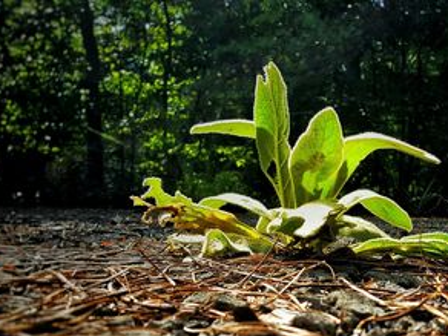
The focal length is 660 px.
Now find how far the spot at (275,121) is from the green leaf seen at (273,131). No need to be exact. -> 6 millimetres or so.
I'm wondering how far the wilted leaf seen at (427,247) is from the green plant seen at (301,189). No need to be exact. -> Around 91 millimetres, point to point.
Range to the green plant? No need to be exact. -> 431 millimetres from the camera.
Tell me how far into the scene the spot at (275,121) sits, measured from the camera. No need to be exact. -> Its depth is about 424 millimetres.
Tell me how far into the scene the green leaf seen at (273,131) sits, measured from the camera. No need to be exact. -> Somewhere near 424 millimetres.
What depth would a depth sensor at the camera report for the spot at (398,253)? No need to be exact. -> I'd say 418 millimetres.
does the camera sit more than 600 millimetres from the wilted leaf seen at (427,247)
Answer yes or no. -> No
